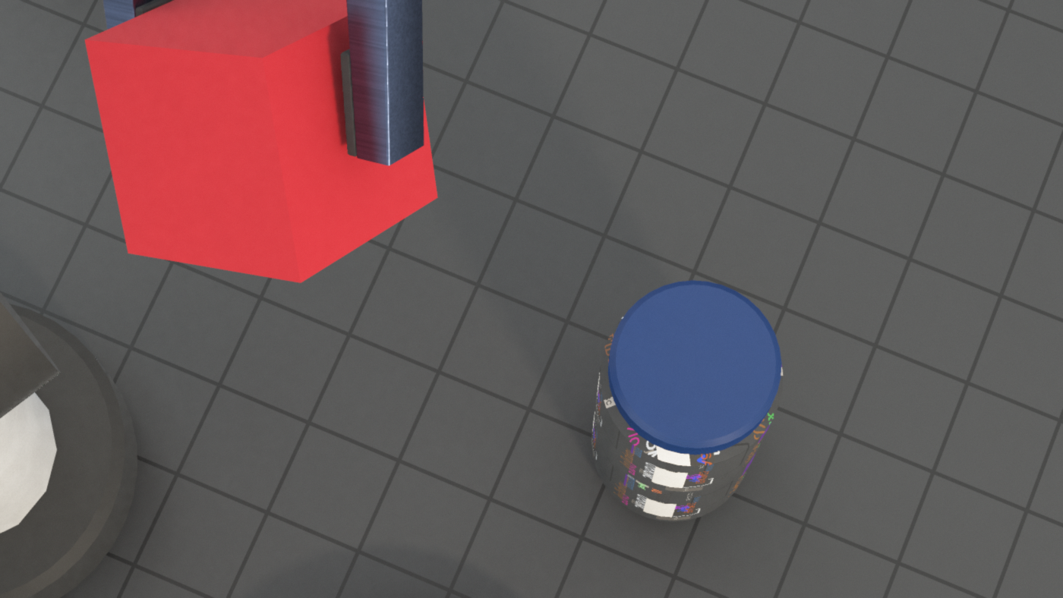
**What depth would a depth sensor at the camera report for the jar @ (684, 399)? A rough figure will do.**
Around 708 mm.

**What depth would a depth sensor at the camera report for the cube @ (243, 138)? A rough figure will do.**
Around 476 mm.

**What depth would a depth sensor at the camera report for the spot at (911, 469)? A rough figure will do.**
Around 841 mm.

**What depth would a depth sensor at the camera report for the spot at (98, 540)? A rough figure will do.**
Around 808 mm.

**What depth would a depth sensor at the camera report for the spot at (889, 58)? A rough figure will do.**
Around 885 mm.

